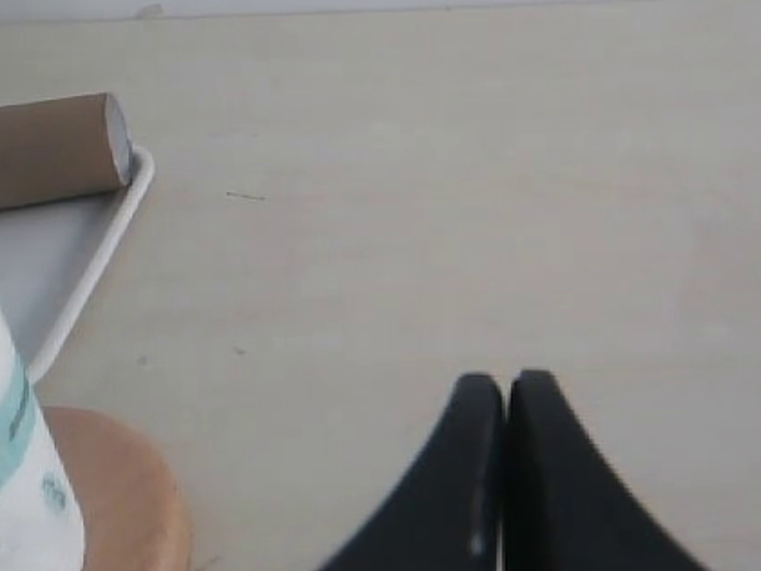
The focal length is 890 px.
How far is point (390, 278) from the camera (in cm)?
40.5
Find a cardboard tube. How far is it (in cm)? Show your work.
Position in the image: (55, 149)
Edge pixels: (28, 103), (42, 202)
Size in pixels = √((42 - 28)² + (202 - 103)²) = 100 px
True size ≈ 5.0 cm
Depth = focal length · true size / size in pixels = 890 · 5.0 / 100 = 44.5 cm
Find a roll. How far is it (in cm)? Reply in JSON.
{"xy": [11, 535], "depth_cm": 22.3}
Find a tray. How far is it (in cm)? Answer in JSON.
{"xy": [48, 254], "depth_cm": 42.6}
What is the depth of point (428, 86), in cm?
56.1
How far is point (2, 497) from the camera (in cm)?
21.6
